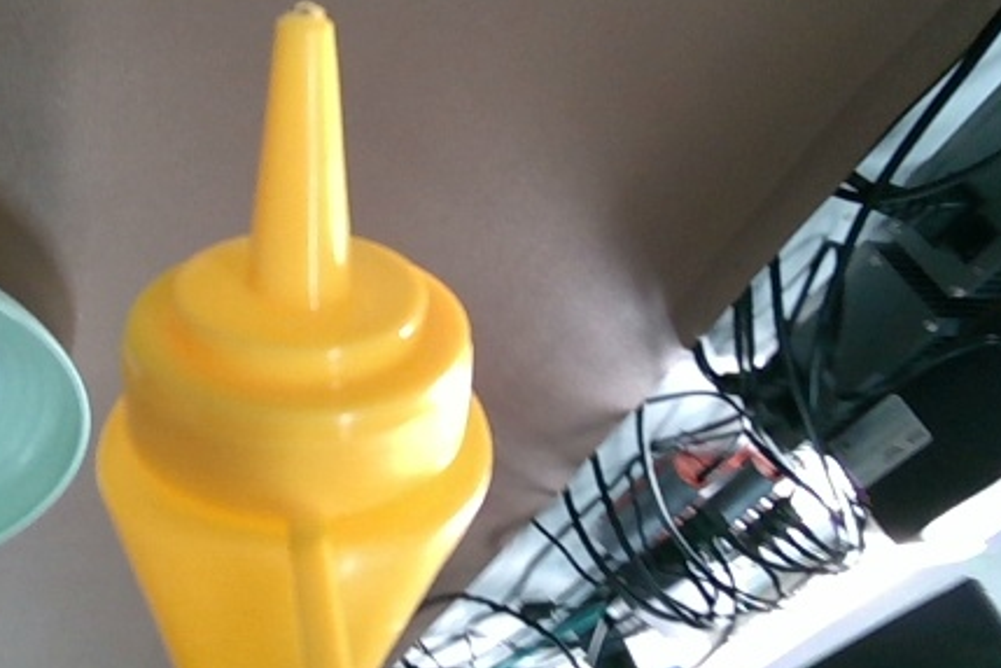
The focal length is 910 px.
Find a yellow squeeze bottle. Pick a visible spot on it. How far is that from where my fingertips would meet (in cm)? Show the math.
Where the fingertips would meet: pixel (308, 644), depth ≈ 16.4 cm
Yellow squeeze bottle: pixel (297, 444), depth ≈ 8.4 cm
Forward = object depth − fingertip depth = 8.4 − 16.4 = -8.0 cm
Right of the fingertips ≈ 0.4 cm
Down from the fingertips ≈ -4.8 cm
Distance = √(forward² + right² + down²) = √((-8.0)² + 0.4² + (-4.8)²) = 9.3 cm
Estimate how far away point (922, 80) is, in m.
0.383
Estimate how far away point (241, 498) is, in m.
0.087
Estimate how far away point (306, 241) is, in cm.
9.1
